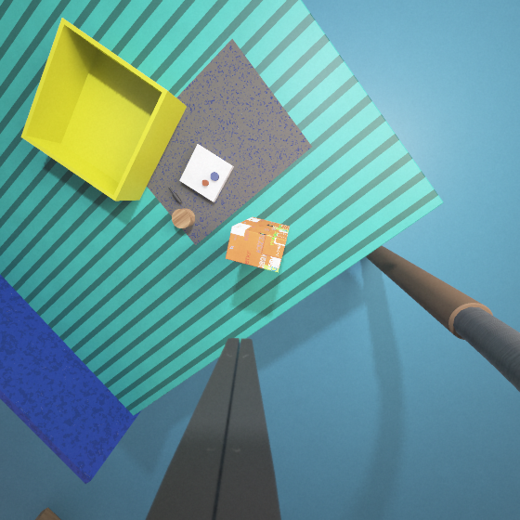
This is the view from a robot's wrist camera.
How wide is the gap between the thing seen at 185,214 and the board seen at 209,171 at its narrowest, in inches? 2
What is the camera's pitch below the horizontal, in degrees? 75
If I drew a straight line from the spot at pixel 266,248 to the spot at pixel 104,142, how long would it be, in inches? 19
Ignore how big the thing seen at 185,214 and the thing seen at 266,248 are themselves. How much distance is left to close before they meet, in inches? 5
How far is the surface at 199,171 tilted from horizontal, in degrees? 0
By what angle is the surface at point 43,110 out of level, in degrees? 90
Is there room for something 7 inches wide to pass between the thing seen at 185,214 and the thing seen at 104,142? No
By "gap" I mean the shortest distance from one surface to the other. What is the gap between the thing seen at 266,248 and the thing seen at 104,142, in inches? 10
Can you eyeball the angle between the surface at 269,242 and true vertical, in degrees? 89
